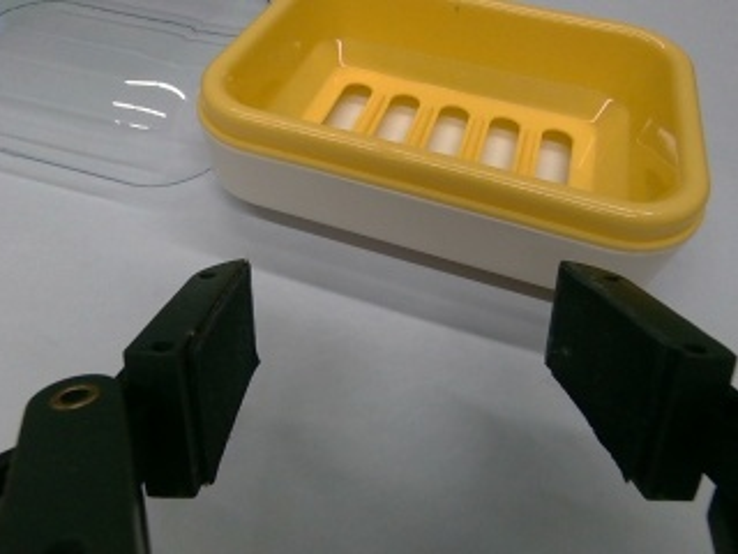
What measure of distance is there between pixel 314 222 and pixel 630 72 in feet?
0.364

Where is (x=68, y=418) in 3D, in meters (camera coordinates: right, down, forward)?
(-0.035, 0.016, 0.057)

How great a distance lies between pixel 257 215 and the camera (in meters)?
0.150

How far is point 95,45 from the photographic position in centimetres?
20.1

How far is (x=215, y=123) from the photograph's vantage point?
0.125 m

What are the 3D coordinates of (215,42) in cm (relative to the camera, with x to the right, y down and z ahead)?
(-6.4, -9.8, 20.7)

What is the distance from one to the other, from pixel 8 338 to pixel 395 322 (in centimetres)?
9.7

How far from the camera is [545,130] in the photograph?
0.168 meters

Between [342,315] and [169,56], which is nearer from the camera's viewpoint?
[342,315]

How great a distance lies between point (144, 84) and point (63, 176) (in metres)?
0.053

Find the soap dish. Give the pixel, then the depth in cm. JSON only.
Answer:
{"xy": [471, 139], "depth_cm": 16.3}

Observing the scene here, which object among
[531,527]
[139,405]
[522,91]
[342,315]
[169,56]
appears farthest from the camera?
[169,56]

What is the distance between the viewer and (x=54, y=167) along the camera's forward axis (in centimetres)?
15.8

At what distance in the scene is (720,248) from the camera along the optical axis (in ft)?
0.511

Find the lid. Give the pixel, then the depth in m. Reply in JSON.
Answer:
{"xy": [44, 95], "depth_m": 0.180}

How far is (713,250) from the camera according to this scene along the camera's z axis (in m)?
0.155

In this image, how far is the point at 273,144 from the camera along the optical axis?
0.399ft

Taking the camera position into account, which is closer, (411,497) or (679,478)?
(679,478)

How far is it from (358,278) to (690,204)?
0.081 metres
